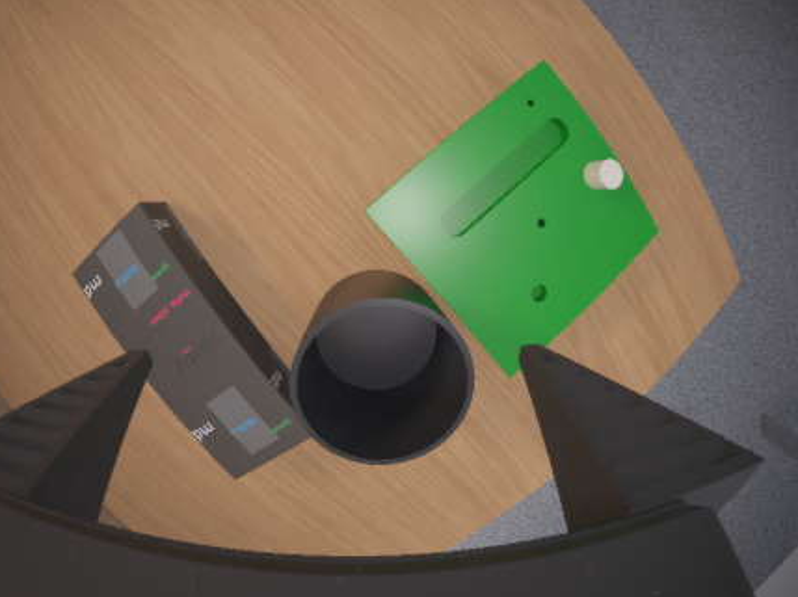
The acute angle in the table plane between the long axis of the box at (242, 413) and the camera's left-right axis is 56 deg.
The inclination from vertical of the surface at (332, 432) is 1 deg.
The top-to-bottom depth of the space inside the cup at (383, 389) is 3.4 inches.
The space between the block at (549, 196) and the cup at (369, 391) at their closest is 0.2 inches.
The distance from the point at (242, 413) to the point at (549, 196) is 9.5 inches.
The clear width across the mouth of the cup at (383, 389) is 3.3 inches.
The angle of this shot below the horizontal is 76 deg.
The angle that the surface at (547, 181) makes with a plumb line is 90 deg.
